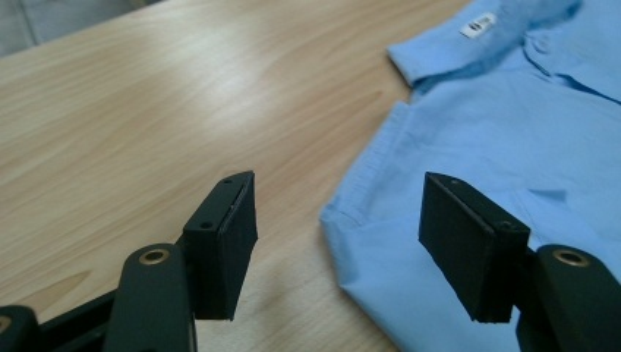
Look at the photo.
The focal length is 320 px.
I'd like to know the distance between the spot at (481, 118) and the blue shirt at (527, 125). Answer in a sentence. My estimate is 2.2 centimetres.
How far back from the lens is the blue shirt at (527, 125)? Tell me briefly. About 16.0 centimetres.
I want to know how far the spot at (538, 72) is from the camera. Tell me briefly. 17.9 centimetres.
